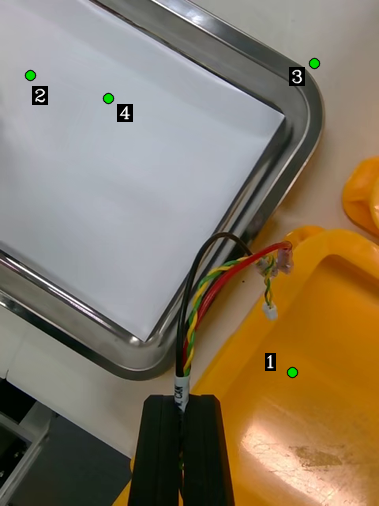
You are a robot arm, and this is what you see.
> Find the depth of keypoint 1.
0.261 metres.
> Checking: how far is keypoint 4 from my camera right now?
0.236 metres.
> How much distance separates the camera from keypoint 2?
0.240 metres.
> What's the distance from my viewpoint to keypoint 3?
0.214 metres.
